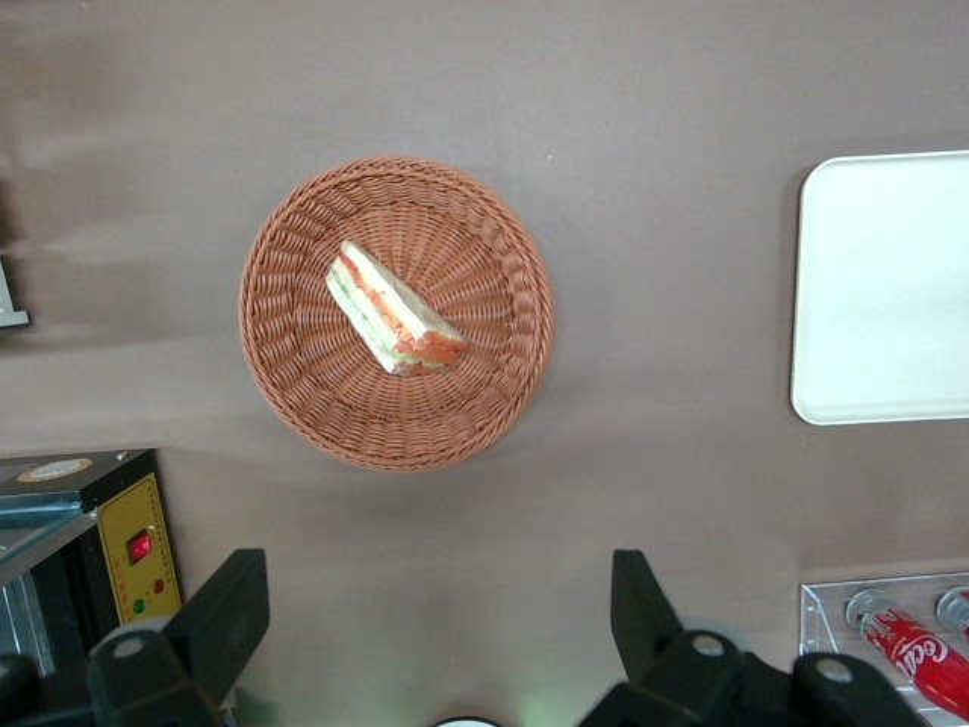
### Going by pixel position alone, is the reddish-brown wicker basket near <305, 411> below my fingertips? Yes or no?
no

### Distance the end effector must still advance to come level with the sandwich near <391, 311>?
around 34.1 centimeters

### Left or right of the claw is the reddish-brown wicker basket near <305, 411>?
left

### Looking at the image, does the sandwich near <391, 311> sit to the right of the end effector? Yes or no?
no

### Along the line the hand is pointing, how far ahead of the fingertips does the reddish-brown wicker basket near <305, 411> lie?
around 41.2 centimeters

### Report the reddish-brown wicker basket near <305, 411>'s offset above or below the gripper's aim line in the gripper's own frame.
5.6 centimeters down

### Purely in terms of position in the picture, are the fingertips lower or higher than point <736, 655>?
higher

